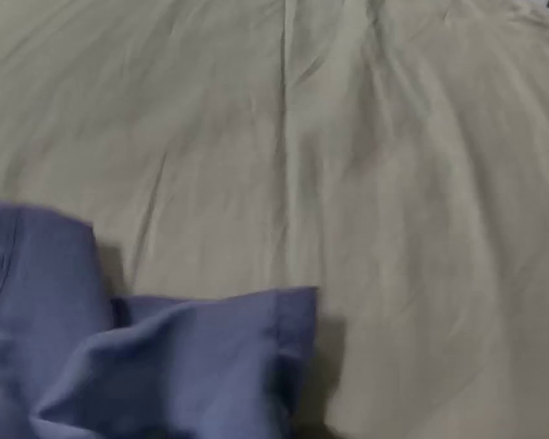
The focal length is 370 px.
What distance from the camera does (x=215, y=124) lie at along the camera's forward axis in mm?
189

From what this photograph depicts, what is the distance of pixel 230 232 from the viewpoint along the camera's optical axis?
0.480 feet

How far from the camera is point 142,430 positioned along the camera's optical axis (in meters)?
0.093

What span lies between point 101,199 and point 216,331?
8.7 centimetres

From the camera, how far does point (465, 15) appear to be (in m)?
0.369

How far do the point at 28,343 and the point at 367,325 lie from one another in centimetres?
12.5

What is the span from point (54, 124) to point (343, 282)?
7.26 inches

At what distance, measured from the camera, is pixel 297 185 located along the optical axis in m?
0.165

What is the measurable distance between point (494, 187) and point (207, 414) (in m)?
0.179

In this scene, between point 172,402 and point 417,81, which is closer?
point 172,402

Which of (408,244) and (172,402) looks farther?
(408,244)

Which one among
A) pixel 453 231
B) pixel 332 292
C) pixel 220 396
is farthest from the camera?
pixel 453 231

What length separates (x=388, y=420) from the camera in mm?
105

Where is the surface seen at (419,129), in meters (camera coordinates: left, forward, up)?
(-0.084, 0.200, 0.053)

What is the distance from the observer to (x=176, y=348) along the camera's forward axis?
0.348 ft

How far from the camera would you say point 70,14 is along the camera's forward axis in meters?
0.313

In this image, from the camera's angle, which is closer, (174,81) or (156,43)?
(174,81)

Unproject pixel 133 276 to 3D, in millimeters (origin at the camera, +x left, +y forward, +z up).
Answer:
(54, 131, -21)

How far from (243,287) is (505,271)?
4.64 inches

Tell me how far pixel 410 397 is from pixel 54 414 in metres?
0.119

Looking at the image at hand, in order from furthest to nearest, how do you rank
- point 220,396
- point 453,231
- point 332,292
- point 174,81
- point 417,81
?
1. point 417,81
2. point 174,81
3. point 453,231
4. point 332,292
5. point 220,396

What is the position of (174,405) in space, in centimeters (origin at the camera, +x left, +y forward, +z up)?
(3.0, 9.8, -5.6)

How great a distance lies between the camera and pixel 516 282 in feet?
0.466
